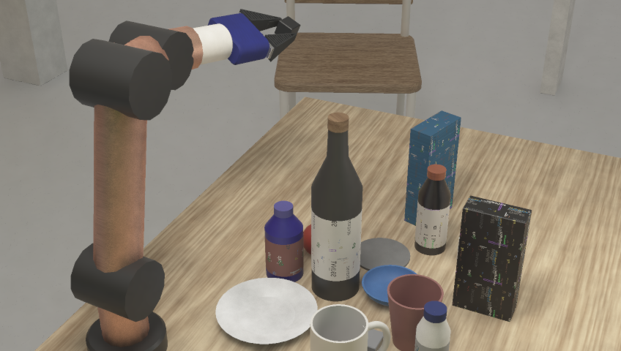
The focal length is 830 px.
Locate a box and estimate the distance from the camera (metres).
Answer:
[429,151], 1.377 metres

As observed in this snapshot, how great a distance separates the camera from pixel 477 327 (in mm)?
1237

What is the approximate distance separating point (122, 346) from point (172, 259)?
0.25 metres

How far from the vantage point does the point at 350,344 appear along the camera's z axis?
1.06 m

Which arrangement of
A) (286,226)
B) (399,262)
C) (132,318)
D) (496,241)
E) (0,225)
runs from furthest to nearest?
(0,225) → (399,262) → (286,226) → (496,241) → (132,318)

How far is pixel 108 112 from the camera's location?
1017 mm

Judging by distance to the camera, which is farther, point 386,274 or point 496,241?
point 386,274

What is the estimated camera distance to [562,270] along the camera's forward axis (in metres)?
1.35

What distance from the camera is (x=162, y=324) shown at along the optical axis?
119.2 cm

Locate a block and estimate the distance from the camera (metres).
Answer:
[287, 26], 1.369 metres

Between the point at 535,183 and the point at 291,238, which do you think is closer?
the point at 291,238

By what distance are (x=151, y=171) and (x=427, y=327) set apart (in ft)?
6.46

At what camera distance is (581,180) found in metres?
1.60

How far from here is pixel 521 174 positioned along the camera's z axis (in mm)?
1619

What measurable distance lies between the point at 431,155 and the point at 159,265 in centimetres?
50.7

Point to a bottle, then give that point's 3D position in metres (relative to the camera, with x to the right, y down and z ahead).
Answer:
(433, 213), at (0.199, 0.061, 1.348)

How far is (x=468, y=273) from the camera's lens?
48.71 inches

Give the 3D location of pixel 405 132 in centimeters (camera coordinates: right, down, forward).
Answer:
(20.2, -9.1, 176.8)

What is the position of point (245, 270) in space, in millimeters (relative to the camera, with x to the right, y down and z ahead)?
(-106, 156, 1356)

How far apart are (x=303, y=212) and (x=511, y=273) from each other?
17.10 inches
